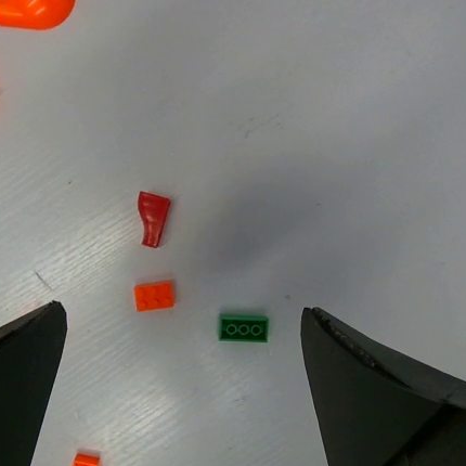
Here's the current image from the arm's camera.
<question>Would it be a mistake to describe the orange lego at (153, 297) as being to the right of the green brick at (235, 327) in this photo?</question>
<answer>yes</answer>
<question>Looking at a transparency of this image from the side where it reads correctly, is the orange lego at (153, 297) to the right or left?</question>
<answer>left</answer>
